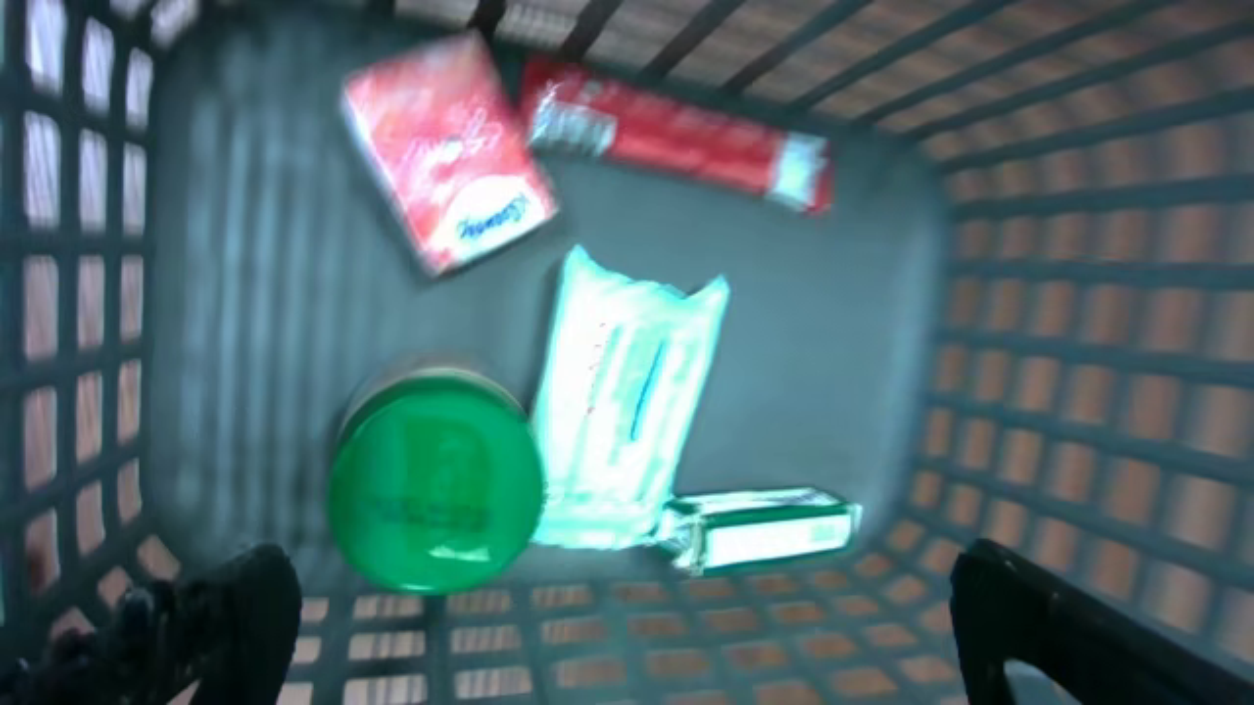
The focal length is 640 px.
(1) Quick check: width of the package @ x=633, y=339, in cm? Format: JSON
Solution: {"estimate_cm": 6.8}
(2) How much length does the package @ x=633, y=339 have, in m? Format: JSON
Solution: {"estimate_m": 0.121}
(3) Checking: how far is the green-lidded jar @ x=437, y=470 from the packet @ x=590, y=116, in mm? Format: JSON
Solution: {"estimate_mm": 157}
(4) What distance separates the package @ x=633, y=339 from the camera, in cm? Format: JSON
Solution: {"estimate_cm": 26.4}
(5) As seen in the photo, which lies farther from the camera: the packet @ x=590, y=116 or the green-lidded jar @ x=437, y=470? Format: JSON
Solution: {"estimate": "packet"}
